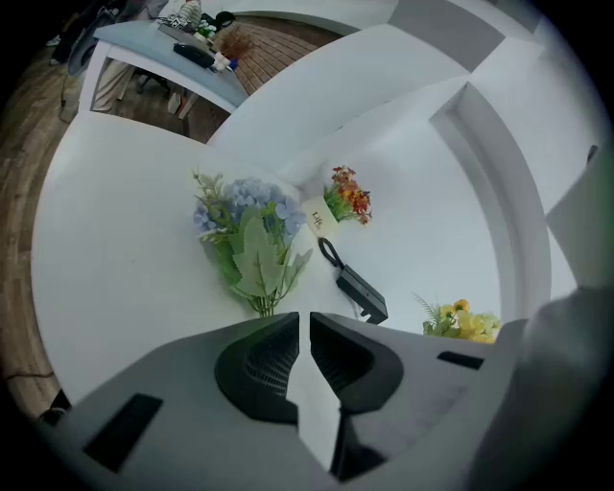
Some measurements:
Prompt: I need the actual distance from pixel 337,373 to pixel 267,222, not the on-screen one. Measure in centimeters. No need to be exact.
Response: Roughly 13 cm.

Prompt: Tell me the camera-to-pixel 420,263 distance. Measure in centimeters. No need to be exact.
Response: It's roughly 41 cm from the lens.

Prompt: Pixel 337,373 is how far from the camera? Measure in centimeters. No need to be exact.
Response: Looks like 7 cm.

